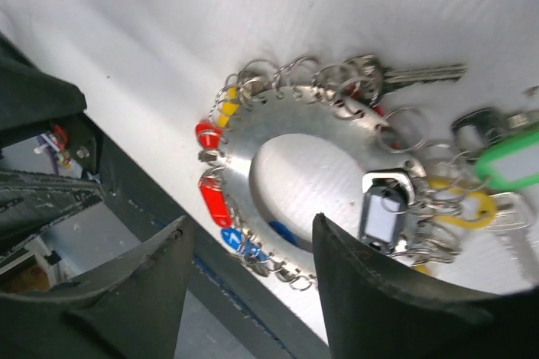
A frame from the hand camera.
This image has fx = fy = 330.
Which appears later when sweeping across the photo from left to right, the green tag @ (x=534, y=156) or the red-tagged key @ (x=210, y=189)?
Answer: The green tag.
In the camera image, which way should you move to go from the red-tagged key @ (x=210, y=189) toward the green tag @ (x=534, y=156), right or left?
Answer: Right.
